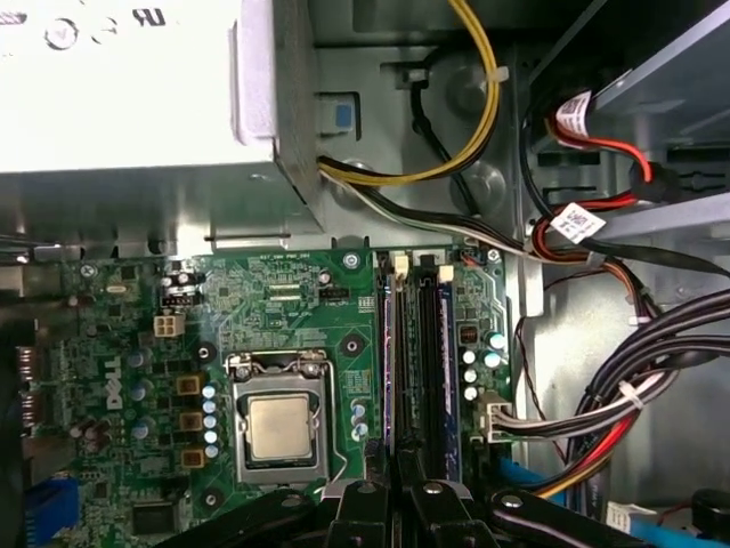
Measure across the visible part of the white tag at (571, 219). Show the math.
True span ≈ 1.4 cm
Edge pixels: (561, 211), (592, 234)
Span in the image = √((592 − 561)² + (234 − 211)²) = 39 px
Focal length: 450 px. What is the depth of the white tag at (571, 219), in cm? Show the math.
Distance from the camera = focal length × true span ÷ span in the image = 450 × 1.4 ÷ 39 = 16.2 cm
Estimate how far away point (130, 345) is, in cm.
22.9
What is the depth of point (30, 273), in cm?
20.7
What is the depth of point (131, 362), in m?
0.220
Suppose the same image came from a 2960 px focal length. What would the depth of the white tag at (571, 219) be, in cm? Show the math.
Distance from the camera = focal length × true span ÷ span in the image = 2960 × 1.4 ÷ 39 = 106.3 cm
